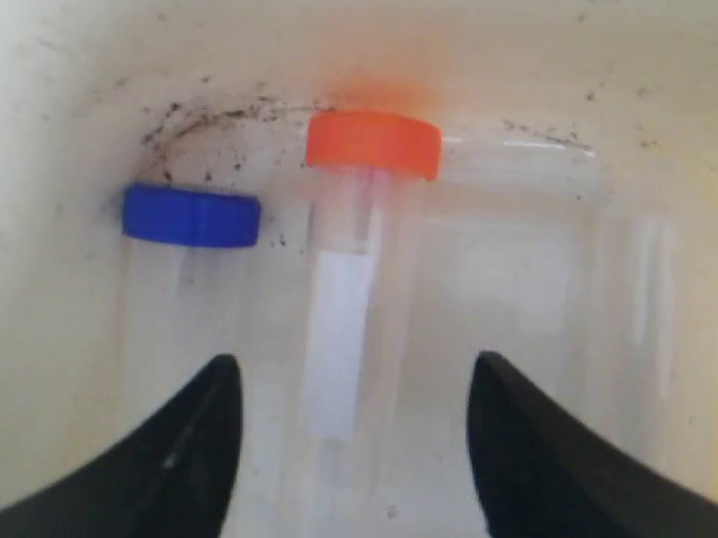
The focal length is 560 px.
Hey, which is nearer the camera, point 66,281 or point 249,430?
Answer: point 249,430
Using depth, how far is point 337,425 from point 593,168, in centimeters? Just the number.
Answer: 10.2
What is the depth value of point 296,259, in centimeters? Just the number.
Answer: 16.6
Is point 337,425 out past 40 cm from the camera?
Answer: Nope
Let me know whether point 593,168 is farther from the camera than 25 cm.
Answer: Nope
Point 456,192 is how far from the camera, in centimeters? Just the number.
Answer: 15.7
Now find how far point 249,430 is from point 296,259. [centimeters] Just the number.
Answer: 6.4
